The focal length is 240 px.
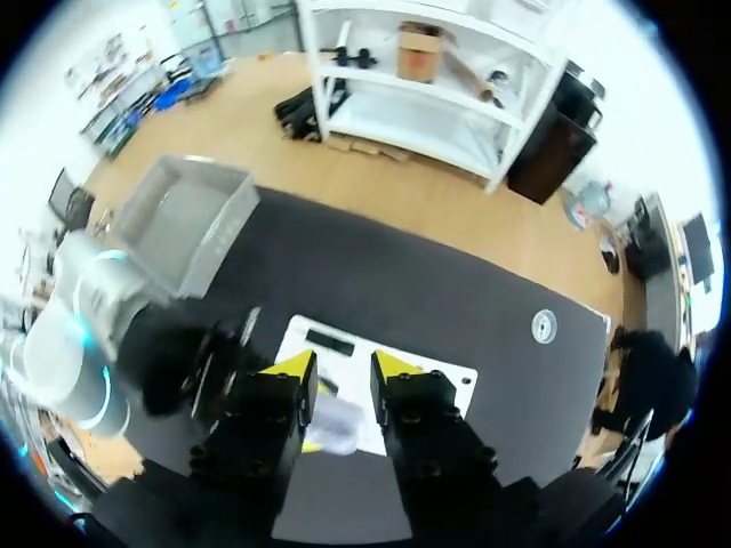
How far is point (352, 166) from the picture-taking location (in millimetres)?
1426

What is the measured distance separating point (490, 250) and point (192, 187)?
1372 mm

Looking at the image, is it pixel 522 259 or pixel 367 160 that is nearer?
pixel 522 259

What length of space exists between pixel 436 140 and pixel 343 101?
2.445 feet

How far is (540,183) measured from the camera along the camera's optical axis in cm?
113.5

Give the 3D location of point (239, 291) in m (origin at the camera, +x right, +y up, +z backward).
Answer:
(-0.187, -0.042, -0.371)

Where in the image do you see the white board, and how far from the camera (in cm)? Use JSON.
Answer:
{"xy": [363, 359], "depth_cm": 32.5}

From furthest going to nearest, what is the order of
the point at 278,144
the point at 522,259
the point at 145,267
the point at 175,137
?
1. the point at 175,137
2. the point at 278,144
3. the point at 522,259
4. the point at 145,267

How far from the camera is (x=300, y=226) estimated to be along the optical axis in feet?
1.350

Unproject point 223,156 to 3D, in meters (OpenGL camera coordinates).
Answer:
(-0.993, 0.849, -1.545)

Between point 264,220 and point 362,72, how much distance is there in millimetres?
1033

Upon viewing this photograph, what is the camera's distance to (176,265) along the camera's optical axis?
1.316 feet

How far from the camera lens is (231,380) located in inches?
6.21

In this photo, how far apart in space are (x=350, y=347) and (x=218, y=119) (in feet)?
8.081

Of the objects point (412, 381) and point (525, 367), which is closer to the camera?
point (412, 381)

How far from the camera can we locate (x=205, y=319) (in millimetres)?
354

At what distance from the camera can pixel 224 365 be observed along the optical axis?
156 mm

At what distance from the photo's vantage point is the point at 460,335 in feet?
1.104
